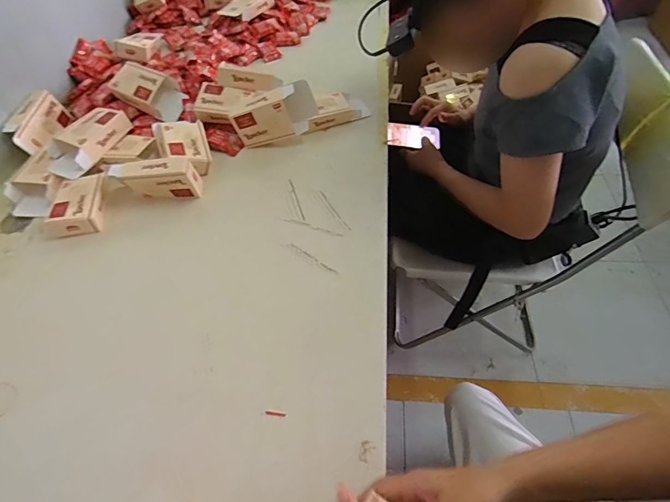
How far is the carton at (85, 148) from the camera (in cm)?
70.7
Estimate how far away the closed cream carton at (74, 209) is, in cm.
66.2
